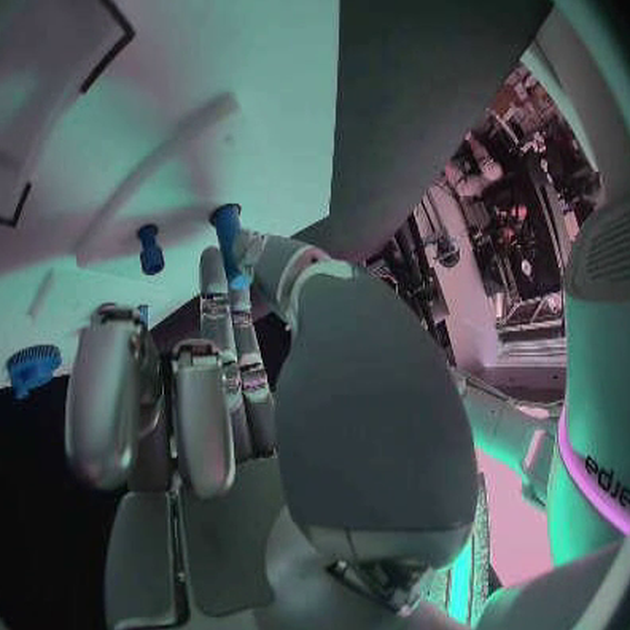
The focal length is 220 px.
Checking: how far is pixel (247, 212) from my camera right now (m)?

0.146 metres.

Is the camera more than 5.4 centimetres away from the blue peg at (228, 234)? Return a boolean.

True

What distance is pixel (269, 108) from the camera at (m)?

0.084 metres.

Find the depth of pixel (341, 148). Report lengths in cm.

14.0 centimetres.

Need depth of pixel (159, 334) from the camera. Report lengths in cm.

27.3 centimetres.

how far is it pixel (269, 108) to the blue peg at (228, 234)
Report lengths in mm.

60 millimetres.

